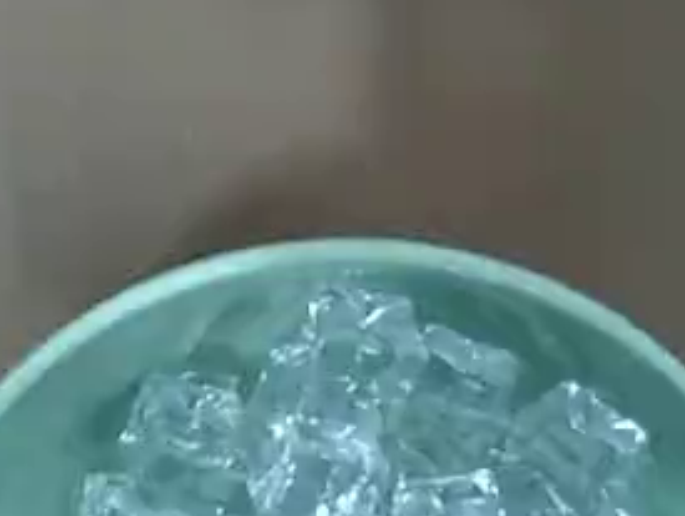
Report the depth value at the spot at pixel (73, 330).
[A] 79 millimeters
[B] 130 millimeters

[B]

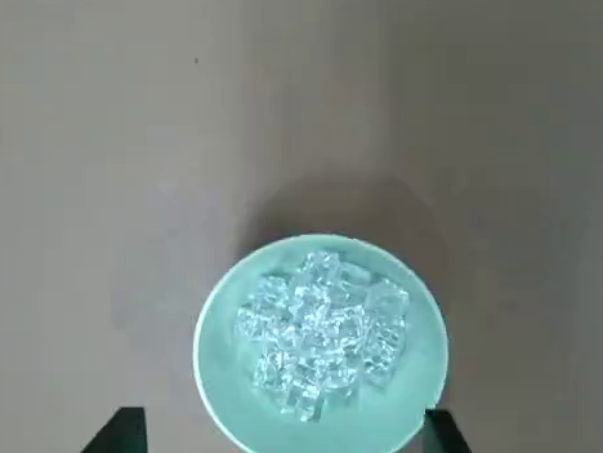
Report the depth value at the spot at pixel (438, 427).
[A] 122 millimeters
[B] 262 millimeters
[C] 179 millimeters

[A]

